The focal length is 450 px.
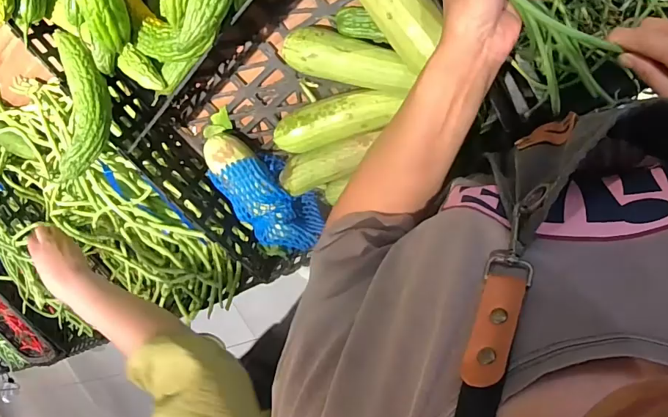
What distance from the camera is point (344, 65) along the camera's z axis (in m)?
0.474

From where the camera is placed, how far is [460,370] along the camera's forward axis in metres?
0.201

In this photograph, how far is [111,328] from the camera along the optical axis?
1.692 ft

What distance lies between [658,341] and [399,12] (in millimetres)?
359

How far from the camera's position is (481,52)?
30.1 cm

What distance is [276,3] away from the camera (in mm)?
499

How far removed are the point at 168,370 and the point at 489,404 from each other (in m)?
0.378

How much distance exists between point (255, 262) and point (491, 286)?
17.67 inches

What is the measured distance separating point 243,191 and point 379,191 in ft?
0.879

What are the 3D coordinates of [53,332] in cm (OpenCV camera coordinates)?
(-68.2, 32.4, 92.0)

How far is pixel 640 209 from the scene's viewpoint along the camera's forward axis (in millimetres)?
228

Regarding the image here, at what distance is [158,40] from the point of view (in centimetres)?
43.9

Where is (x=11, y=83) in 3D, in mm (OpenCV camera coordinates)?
(-582, -195, 631)

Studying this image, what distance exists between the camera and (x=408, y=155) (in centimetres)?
35.1

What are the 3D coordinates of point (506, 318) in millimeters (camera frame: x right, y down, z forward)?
(85, 57, 211)

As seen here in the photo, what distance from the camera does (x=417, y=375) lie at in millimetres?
207
